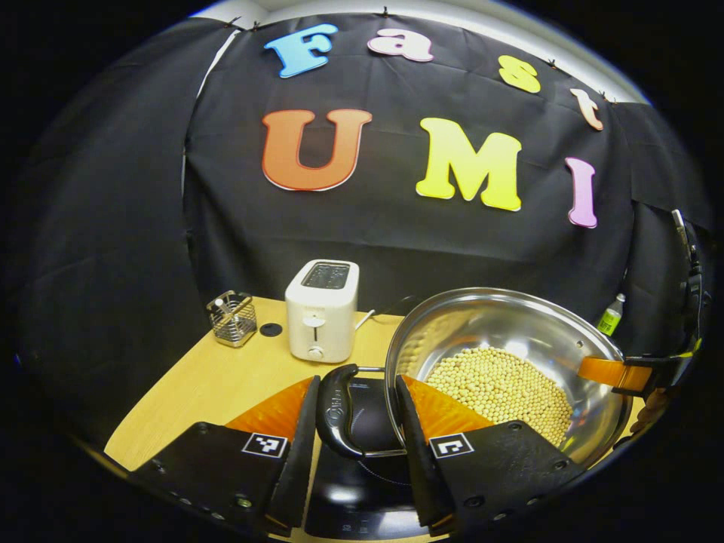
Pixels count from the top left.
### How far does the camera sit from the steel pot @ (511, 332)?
24.4 centimetres.

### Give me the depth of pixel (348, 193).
66.0 centimetres.

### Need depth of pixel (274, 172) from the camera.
63.3 centimetres.

